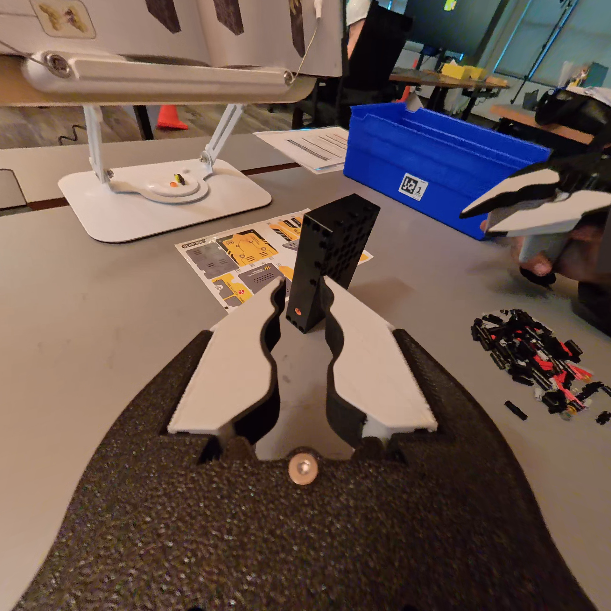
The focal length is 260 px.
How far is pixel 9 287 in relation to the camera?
0.209 m

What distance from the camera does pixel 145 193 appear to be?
317mm

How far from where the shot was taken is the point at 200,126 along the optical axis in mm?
2529

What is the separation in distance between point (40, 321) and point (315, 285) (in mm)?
210

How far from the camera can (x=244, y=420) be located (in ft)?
0.214

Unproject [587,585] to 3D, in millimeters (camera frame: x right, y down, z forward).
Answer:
(158, 156, 143)

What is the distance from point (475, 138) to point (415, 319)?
17.65 inches

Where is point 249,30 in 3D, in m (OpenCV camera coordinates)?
(-0.048, -0.240, 0.223)

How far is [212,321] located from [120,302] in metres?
0.079

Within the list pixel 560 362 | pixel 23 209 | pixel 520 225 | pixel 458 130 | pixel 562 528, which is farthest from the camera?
pixel 458 130

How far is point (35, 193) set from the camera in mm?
296

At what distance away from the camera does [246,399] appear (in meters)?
0.070

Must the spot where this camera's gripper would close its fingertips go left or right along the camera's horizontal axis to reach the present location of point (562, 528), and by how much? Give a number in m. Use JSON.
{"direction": "right", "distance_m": 0.160}

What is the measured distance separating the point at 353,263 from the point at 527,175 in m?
0.200

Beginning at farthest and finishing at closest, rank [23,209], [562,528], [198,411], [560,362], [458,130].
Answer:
[458,130], [23,209], [560,362], [562,528], [198,411]

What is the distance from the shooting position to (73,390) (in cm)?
16.6

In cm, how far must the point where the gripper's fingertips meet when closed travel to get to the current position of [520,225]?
19.2

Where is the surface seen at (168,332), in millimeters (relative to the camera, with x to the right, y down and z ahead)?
(-110, 22, 206)

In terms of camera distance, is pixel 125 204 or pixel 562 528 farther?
pixel 125 204

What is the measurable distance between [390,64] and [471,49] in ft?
14.099

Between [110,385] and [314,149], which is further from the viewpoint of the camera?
[314,149]

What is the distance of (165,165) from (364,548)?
0.471 metres

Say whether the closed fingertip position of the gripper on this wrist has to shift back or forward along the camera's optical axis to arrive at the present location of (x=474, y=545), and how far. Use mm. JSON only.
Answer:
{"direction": "back", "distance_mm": 110}

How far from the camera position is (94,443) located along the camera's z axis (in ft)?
0.491

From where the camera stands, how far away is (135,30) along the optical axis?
172 millimetres

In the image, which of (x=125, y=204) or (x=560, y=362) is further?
(x=125, y=204)

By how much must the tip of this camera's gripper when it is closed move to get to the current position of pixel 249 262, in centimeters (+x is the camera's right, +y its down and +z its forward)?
(-6.1, -3.3, 12.5)
